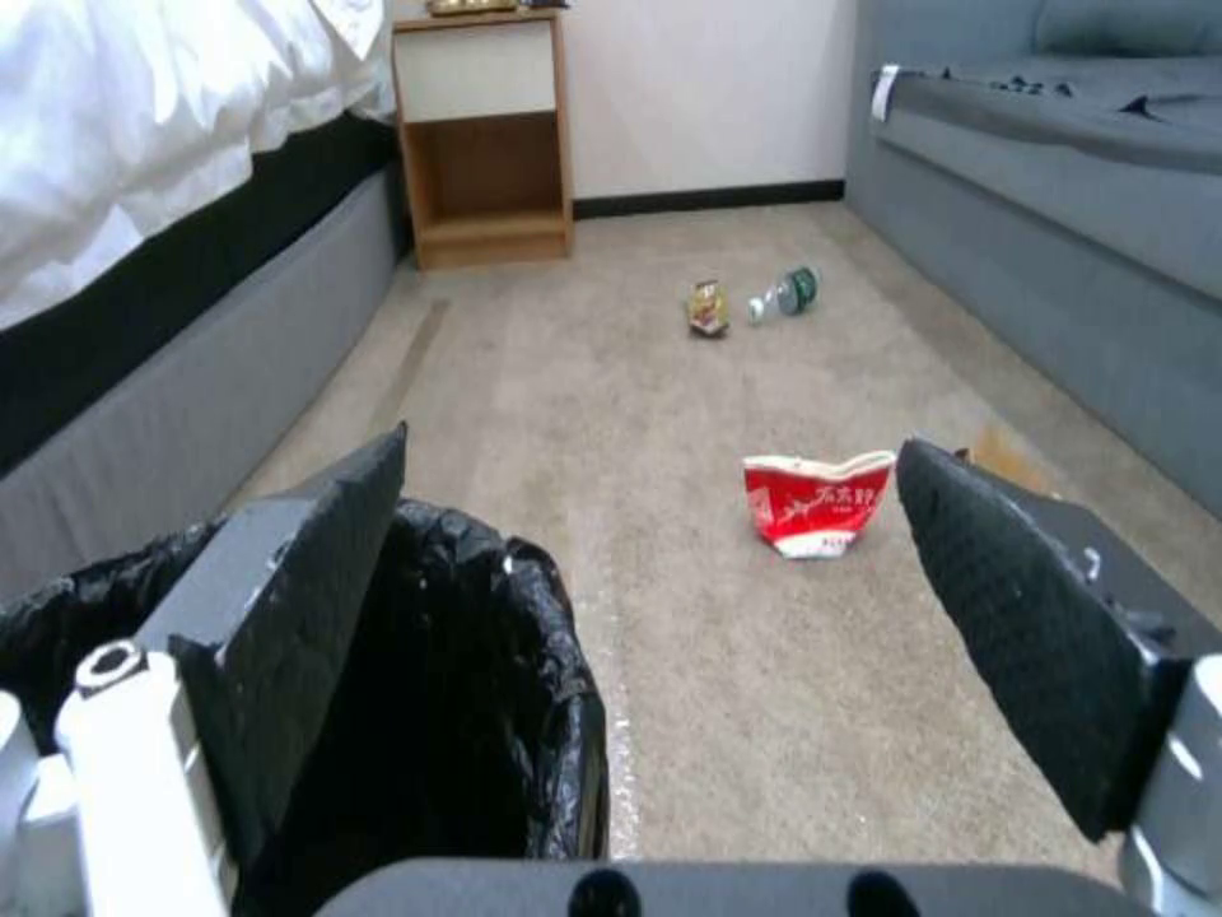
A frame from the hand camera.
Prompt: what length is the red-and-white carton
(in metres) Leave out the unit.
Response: 0.15

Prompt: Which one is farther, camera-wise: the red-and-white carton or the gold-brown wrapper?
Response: gold-brown wrapper

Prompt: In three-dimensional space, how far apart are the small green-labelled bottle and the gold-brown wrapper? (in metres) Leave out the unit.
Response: 0.15

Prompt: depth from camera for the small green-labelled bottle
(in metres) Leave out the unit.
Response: 1.22

